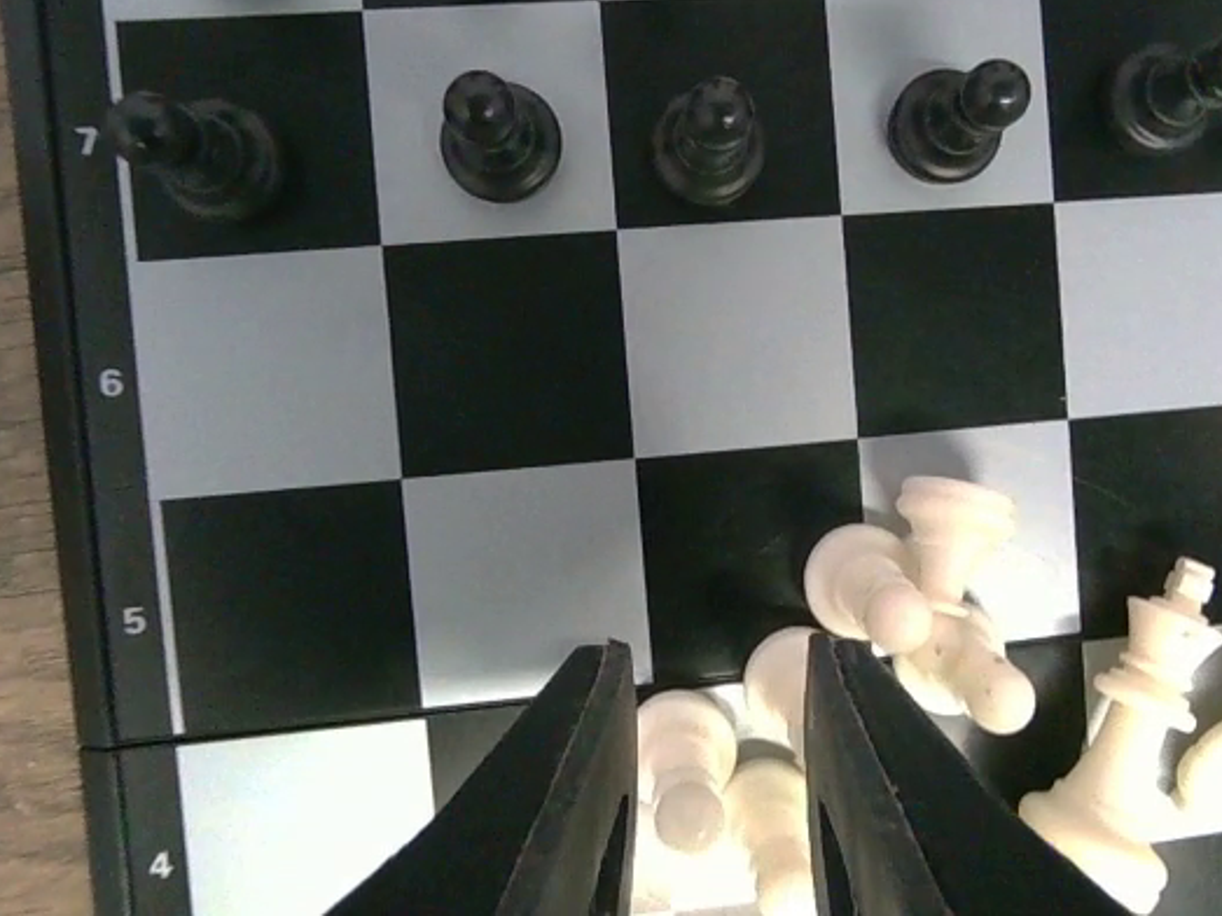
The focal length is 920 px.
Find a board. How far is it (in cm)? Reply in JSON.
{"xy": [405, 438], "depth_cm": 12.4}
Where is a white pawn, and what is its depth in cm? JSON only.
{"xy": [861, 566], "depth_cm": 12.1}
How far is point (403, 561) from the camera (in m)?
0.12
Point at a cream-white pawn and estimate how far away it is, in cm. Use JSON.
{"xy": [690, 741], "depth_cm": 11.9}
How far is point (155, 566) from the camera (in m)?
0.12
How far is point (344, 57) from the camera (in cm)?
12.2
